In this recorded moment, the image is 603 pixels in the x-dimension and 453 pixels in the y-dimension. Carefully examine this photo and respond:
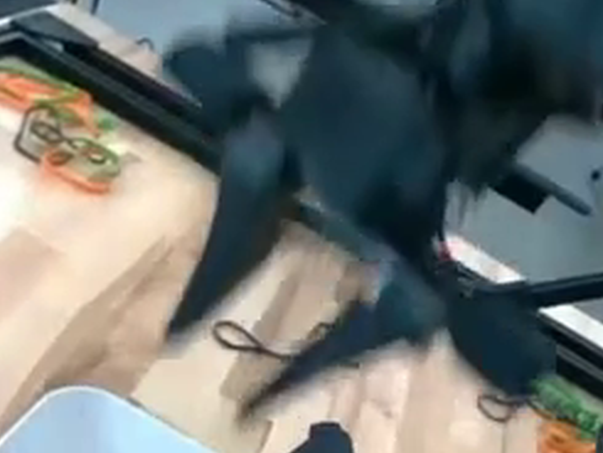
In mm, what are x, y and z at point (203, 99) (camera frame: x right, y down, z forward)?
(-36, -48, 322)

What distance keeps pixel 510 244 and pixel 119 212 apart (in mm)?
2693

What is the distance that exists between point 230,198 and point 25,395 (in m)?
0.215

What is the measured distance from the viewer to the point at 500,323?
265 millimetres

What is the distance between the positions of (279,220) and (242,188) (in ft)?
0.081

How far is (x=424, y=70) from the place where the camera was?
297mm

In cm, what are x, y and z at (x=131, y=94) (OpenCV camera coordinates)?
(-15.7, -12.2, 80.1)

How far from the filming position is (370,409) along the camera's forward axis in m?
0.593

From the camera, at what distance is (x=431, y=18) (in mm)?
310

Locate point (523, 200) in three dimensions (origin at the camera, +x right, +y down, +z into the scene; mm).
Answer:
(316, -37, 1115)

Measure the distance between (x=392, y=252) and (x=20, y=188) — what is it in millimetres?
403

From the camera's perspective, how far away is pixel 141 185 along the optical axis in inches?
27.75

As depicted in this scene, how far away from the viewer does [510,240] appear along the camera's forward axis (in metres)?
3.203

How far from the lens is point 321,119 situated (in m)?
0.262

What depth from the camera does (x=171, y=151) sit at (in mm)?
777

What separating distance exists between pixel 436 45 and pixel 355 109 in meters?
0.065

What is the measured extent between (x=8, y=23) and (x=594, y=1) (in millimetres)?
678

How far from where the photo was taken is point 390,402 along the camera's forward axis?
61.0 cm
